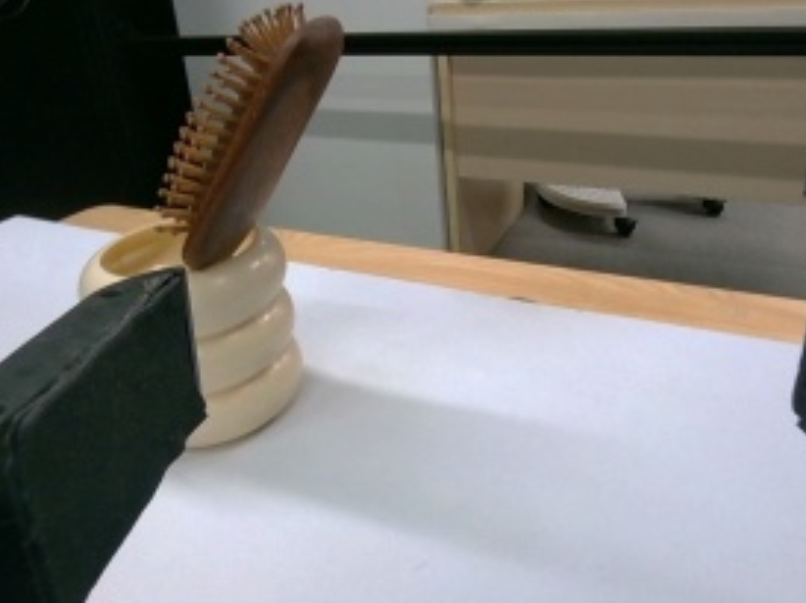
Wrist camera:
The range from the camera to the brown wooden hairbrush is 26 cm.
